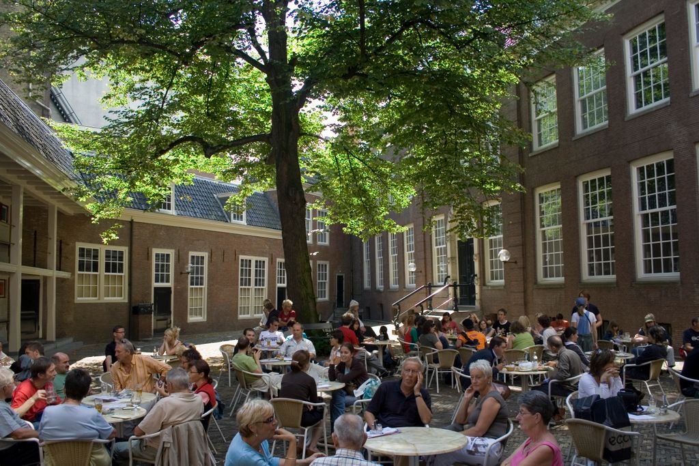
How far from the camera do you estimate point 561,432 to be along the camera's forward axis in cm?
773

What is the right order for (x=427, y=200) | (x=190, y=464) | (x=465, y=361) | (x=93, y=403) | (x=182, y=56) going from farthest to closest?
(x=427, y=200) → (x=182, y=56) → (x=465, y=361) → (x=93, y=403) → (x=190, y=464)

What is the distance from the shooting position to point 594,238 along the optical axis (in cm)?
1680

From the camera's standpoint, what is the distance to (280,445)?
7.34 meters

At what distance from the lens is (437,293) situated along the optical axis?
945 inches

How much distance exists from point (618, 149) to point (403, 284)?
49.4ft

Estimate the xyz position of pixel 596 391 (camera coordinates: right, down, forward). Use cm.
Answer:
(244, 156, 591)

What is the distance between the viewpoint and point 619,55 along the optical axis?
15.6 m

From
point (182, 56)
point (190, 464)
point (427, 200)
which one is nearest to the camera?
point (190, 464)

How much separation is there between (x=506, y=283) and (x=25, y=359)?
16.0m

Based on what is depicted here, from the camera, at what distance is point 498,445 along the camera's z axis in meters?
4.98

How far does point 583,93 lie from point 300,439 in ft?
46.3

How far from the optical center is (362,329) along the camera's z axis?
12578 millimetres

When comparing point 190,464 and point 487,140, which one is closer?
point 190,464

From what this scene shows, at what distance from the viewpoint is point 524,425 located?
4.10 meters

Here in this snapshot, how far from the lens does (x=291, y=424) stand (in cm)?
639

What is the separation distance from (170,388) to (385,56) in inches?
355

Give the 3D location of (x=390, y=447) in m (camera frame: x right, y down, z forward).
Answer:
(0.30, 1.61, 4.50)

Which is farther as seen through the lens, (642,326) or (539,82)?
(539,82)

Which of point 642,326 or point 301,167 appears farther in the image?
point 301,167

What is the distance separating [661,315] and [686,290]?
98 cm

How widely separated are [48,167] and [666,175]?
14704 mm

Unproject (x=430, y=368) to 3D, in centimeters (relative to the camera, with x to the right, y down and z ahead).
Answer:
(162, 271, 1201)
